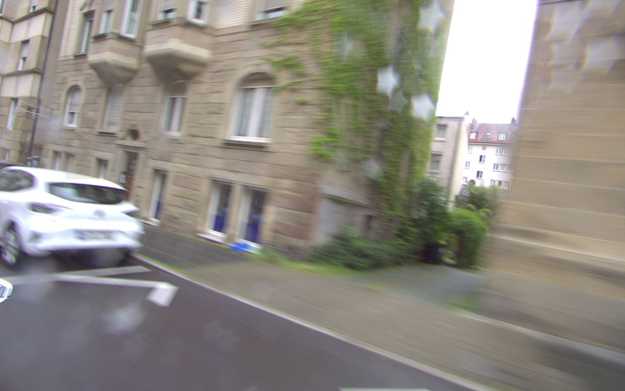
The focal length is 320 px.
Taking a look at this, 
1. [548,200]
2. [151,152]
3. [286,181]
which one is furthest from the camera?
[151,152]

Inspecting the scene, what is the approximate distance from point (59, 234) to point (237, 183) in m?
4.50

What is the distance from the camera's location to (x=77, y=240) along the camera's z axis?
4.76m

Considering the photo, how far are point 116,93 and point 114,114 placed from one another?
0.81 metres

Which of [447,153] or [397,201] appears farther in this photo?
[447,153]

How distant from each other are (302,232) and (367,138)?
4.01 metres

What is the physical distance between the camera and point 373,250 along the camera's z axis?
981 centimetres

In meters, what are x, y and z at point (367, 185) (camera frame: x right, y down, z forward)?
(1.76, -0.58, 10.52)

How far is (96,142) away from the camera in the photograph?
12911mm

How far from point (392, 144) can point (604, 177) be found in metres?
7.31

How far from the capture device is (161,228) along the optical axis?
10.1 meters

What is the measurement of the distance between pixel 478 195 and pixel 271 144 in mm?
28783

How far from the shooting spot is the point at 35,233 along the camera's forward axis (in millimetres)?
4467

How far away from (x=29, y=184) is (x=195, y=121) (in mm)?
5518

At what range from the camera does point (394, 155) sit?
12.3 metres

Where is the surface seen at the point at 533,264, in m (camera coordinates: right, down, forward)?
(3.54, 0.93, 5.17)

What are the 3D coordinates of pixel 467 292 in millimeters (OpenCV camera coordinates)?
(4547, 2506, 9488)

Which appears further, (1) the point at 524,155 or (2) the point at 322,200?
(2) the point at 322,200

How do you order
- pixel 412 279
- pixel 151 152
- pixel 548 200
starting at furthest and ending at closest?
pixel 151 152
pixel 412 279
pixel 548 200

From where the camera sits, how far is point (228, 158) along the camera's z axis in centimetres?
894

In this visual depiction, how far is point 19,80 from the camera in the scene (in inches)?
713

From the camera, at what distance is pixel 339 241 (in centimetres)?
905

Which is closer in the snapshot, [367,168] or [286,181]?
[286,181]
